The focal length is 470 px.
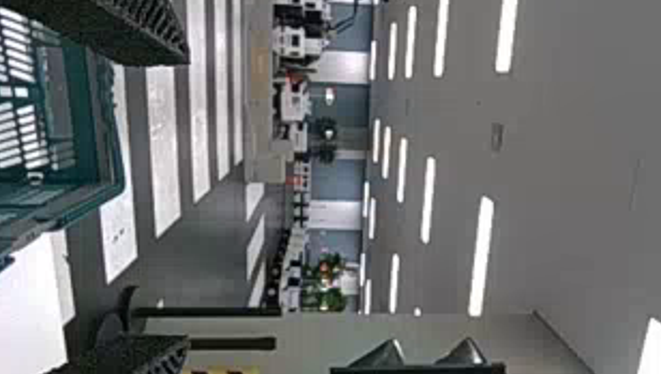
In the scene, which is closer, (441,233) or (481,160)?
(481,160)

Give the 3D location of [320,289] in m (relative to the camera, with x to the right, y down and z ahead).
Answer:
(-0.211, 2.423, 11.022)

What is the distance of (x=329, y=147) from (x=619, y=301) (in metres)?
11.255

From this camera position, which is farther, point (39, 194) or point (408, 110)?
point (408, 110)

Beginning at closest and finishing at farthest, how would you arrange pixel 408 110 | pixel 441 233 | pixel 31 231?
pixel 31 231, pixel 441 233, pixel 408 110

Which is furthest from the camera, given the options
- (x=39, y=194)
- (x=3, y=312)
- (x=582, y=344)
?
(x=582, y=344)

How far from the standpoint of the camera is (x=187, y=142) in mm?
3918

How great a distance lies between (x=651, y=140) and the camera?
2.162 m

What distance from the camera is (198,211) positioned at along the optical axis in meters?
4.323

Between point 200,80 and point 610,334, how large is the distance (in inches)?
145.77

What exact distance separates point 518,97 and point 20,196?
3858 millimetres

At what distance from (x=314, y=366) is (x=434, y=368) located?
104.0 cm

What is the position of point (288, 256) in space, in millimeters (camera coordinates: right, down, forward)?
(-963, 1649, 11019)

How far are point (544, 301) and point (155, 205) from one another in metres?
2.767

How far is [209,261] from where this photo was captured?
15.534 feet

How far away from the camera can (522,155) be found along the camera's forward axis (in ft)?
11.961

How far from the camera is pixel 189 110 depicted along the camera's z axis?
12.931 ft

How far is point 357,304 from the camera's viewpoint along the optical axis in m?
12.632

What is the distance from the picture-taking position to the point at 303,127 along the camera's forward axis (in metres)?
11.505

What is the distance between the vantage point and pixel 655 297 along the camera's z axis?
2.078 metres

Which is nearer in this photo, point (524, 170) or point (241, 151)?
point (524, 170)

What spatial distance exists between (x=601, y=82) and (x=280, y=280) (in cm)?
794.3

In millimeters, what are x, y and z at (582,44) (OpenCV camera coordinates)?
(1576, -894, 2814)
